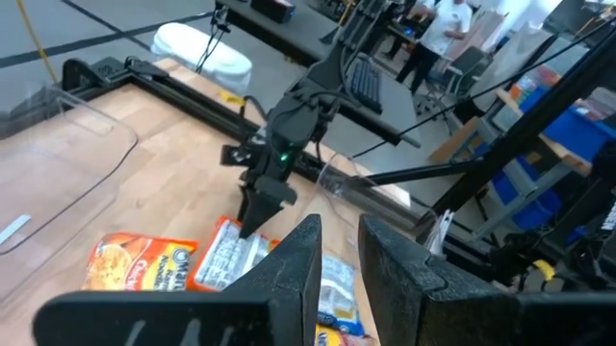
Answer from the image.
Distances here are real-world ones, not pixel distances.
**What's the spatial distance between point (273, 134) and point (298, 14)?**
Roughly 910 millimetres.

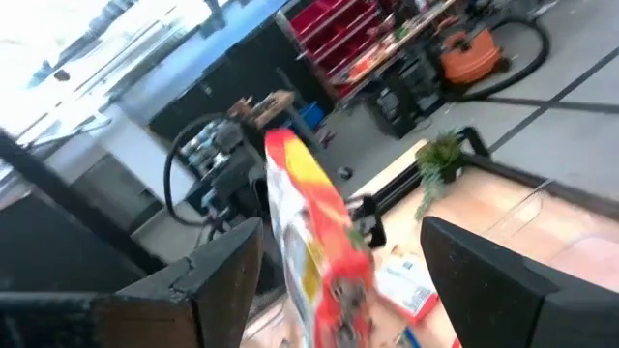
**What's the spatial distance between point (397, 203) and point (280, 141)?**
Roughly 631 millimetres.

